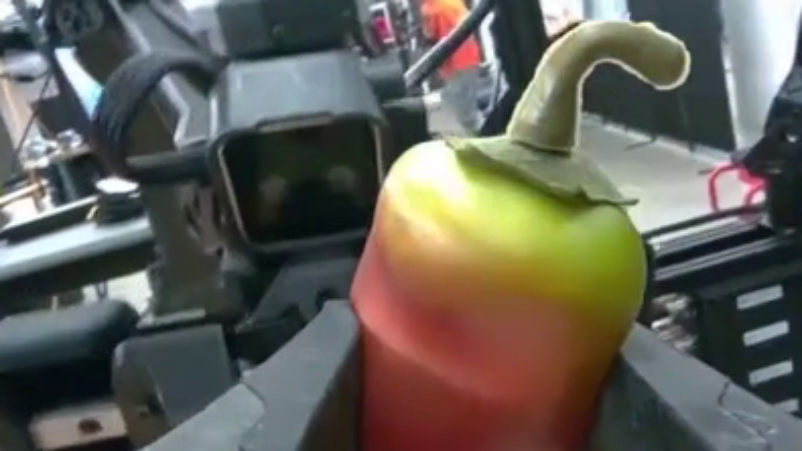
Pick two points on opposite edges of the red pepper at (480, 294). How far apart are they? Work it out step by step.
Real span ≈ 3.9 cm
Edge pixels: (358, 270), (631, 324)
Span in pixels = √((631 − 358)² + (324 − 270)²) = 278 px
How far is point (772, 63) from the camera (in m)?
3.606
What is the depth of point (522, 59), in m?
0.568
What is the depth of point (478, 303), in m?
0.085
